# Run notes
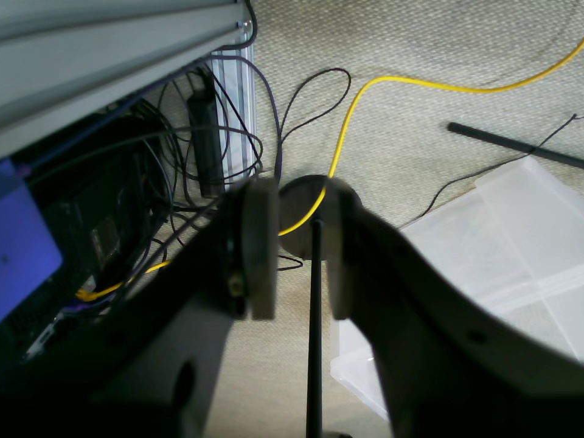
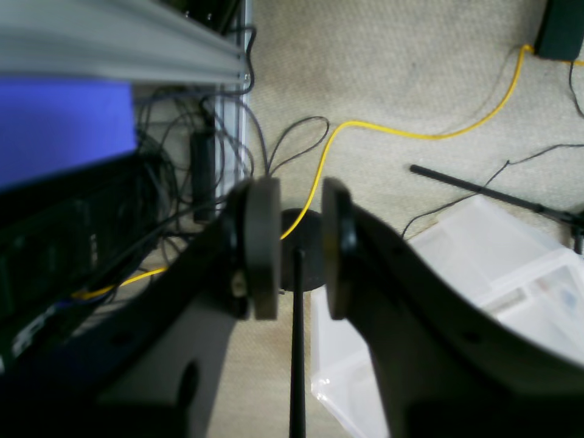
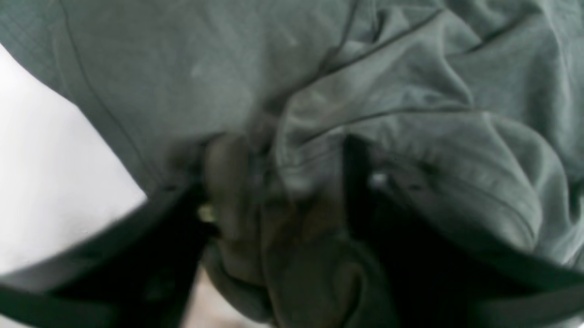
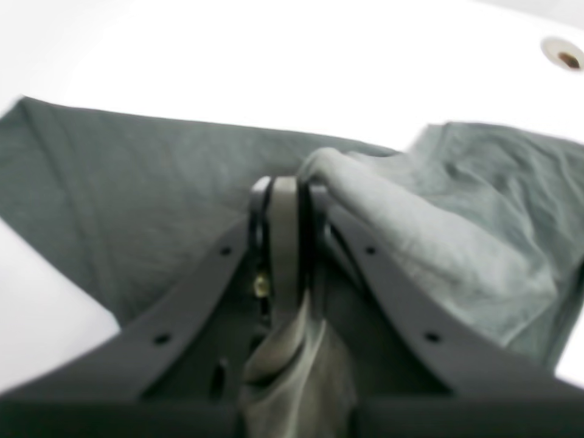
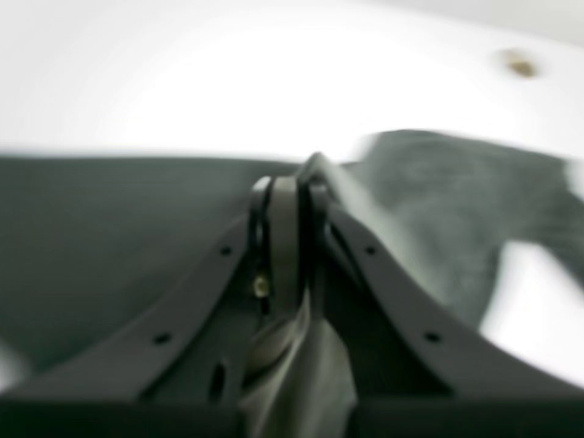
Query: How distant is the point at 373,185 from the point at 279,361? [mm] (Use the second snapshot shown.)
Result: 574 mm
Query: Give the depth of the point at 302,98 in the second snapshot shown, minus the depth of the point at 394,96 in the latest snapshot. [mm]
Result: 308 mm
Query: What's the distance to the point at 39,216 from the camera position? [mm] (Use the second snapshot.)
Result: 424 mm
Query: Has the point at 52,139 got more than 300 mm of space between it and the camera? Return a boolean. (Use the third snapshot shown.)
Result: false
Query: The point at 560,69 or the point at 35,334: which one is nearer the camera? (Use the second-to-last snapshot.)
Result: the point at 35,334
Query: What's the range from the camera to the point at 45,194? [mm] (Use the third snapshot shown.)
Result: 137 mm
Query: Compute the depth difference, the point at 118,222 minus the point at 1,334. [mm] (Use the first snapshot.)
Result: 210 mm
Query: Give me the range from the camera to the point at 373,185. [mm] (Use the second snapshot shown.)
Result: 771 mm
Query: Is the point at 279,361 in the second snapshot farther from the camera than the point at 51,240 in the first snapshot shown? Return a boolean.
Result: true
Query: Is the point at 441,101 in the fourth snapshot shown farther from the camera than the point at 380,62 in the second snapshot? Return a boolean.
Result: false
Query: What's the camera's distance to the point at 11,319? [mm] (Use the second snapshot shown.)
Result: 399 mm
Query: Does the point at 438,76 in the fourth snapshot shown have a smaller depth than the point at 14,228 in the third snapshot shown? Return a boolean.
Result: false
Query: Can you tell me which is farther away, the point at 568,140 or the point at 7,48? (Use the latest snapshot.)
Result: the point at 568,140
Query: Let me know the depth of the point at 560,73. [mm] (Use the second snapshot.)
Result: 678 mm
